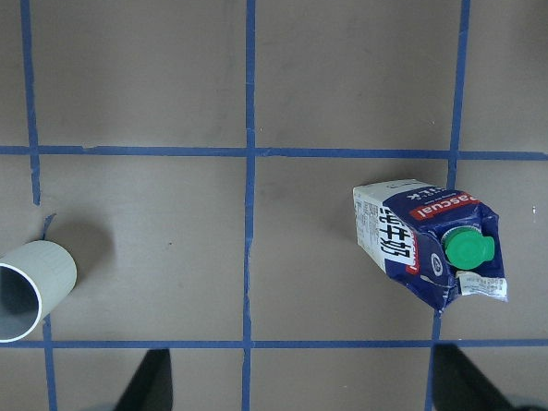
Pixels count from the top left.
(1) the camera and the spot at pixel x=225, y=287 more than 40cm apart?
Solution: Yes
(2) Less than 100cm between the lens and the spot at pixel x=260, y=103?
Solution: Yes
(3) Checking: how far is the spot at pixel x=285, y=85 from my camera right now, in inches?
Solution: Around 18.9in
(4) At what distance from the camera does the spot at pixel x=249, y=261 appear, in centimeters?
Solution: Around 51.5cm
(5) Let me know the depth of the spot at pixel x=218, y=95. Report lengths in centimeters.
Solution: Around 47.8cm
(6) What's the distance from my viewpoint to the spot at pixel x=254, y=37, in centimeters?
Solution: Around 46.8cm
